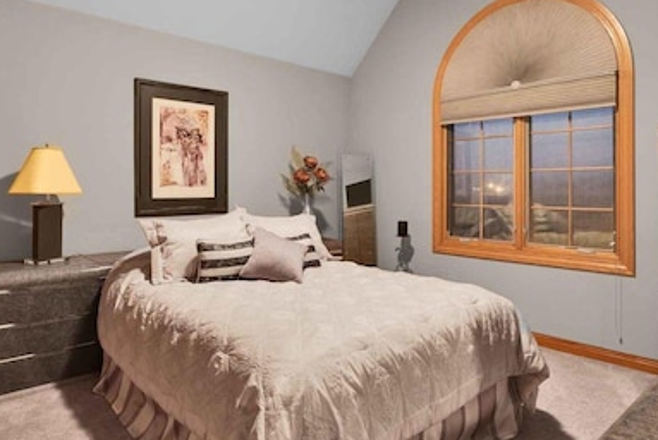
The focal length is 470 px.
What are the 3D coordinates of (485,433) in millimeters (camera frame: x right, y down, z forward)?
(761, 1045, 2398)

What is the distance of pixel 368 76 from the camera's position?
499cm

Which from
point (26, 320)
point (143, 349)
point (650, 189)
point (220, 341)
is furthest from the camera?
point (650, 189)

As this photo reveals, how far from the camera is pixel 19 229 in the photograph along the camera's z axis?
3147mm

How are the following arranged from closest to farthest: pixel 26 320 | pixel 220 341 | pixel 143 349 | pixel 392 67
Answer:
1. pixel 220 341
2. pixel 143 349
3. pixel 26 320
4. pixel 392 67

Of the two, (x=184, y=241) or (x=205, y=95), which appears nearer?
(x=184, y=241)

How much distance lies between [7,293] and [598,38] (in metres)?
4.30

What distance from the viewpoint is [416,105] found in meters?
4.54

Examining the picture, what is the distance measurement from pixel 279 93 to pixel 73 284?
8.54 ft

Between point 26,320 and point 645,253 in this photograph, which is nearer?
point 26,320

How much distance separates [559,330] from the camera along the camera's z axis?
380 cm

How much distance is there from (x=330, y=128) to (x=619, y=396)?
11.1 feet

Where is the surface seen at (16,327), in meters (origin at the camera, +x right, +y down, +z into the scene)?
(-1.85, 0.63, 2.72)

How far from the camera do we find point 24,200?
3158mm

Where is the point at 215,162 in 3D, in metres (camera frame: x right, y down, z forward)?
(-1.03, -0.53, 4.15)

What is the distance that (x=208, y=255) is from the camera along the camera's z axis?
283 centimetres

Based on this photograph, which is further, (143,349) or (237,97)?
(237,97)

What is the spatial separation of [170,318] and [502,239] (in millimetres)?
3030

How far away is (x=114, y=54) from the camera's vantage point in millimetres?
3487

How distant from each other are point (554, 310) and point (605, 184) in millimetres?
1060

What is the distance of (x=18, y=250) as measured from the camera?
3.16m

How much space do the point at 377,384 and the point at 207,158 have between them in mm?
2868

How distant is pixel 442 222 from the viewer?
4438mm
